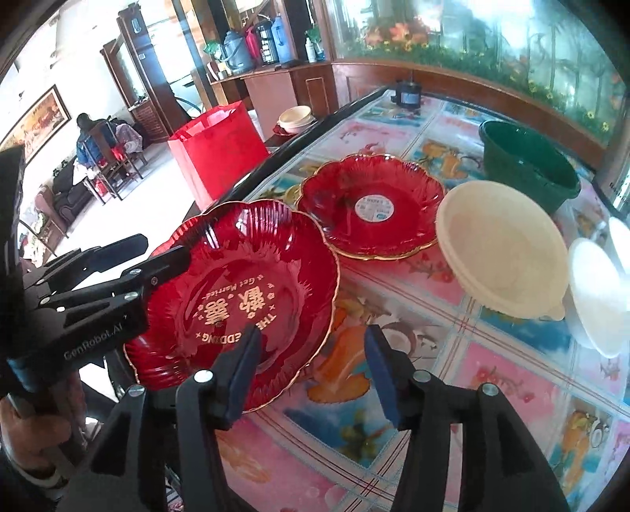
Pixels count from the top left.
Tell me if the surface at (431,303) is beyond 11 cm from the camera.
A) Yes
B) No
A
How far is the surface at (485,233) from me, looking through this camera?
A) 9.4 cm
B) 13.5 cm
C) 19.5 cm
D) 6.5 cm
C
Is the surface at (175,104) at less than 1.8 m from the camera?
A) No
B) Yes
A
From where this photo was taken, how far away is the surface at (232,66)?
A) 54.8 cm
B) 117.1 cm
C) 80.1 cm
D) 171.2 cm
B
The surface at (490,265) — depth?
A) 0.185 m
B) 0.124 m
A
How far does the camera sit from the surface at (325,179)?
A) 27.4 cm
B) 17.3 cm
A
